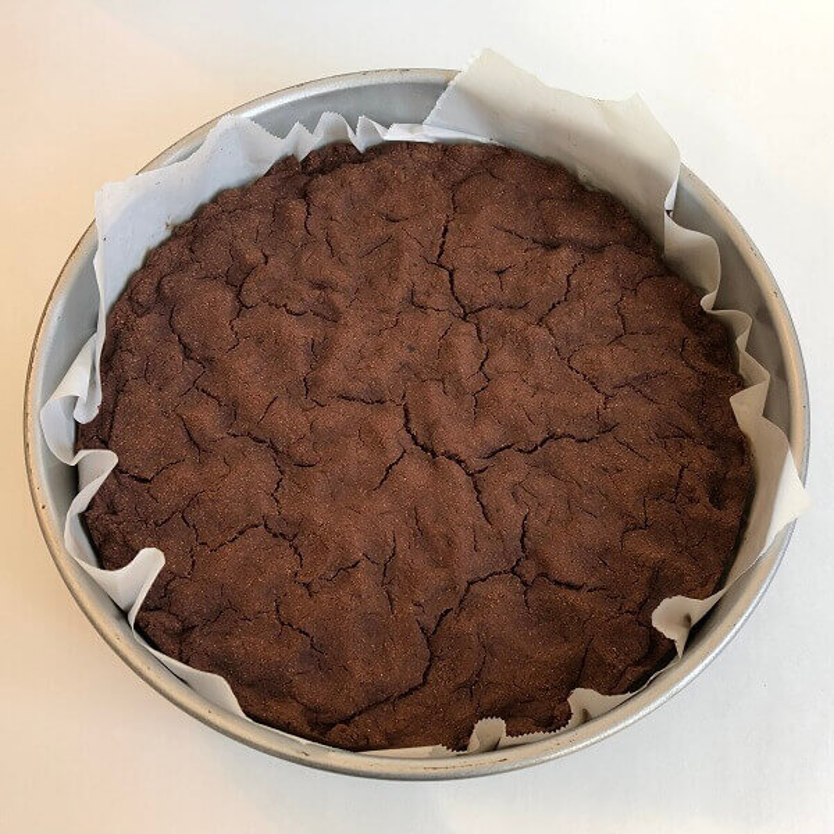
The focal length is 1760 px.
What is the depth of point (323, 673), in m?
0.537
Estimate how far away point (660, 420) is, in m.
0.560
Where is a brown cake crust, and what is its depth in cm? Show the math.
Position in the image: (413, 444)
Edge pixels: (85, 427), (747, 466)
Apparent span = sqrt((747 - 85)^2 + (466 - 427)^2) = 663 px
Physical span: about 21.0 cm
Distance from the camera = focal length * physical span / apparent span = 1760 * 21.0 / 663 = 55.7 cm
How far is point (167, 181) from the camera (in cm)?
57.8
